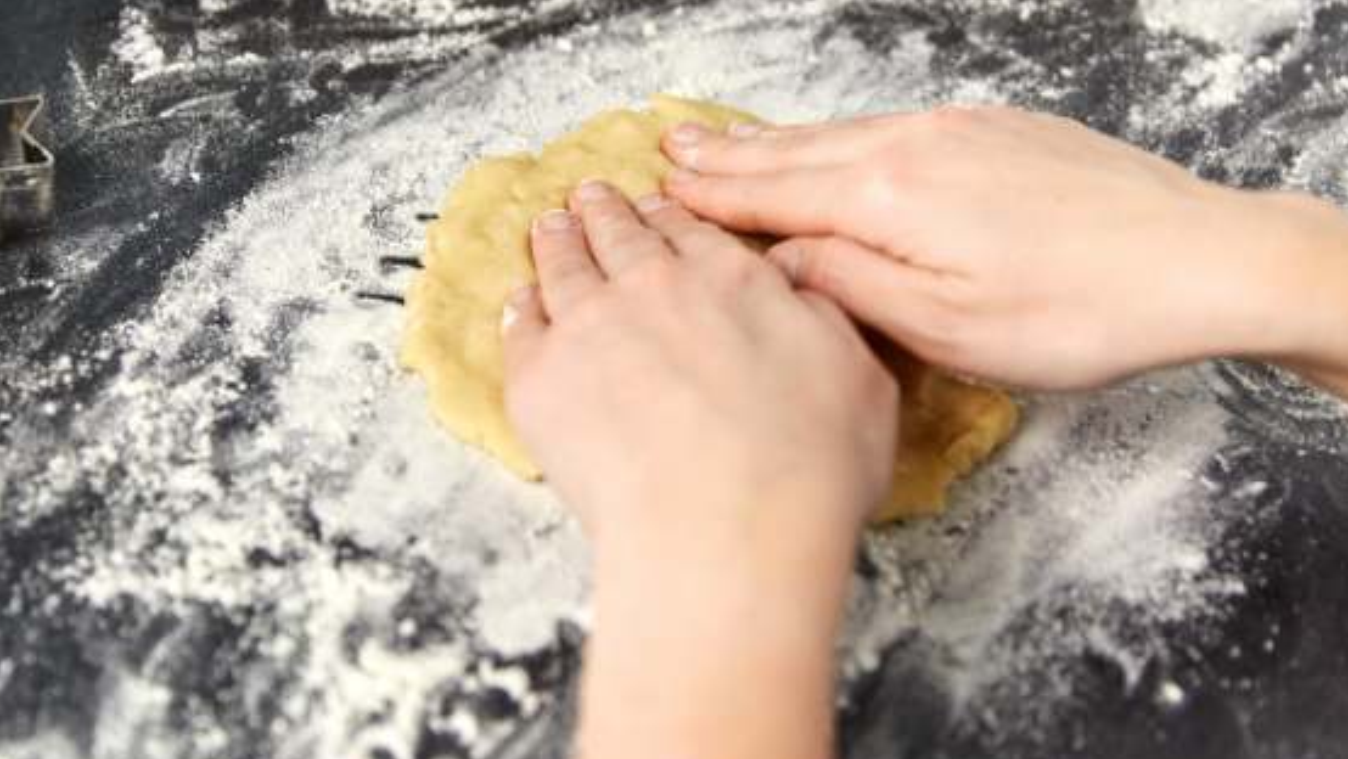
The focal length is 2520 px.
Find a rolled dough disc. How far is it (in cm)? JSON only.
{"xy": [504, 266], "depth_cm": 75.2}
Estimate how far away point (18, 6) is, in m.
0.895
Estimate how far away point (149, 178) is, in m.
0.816
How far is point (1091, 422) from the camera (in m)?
0.746
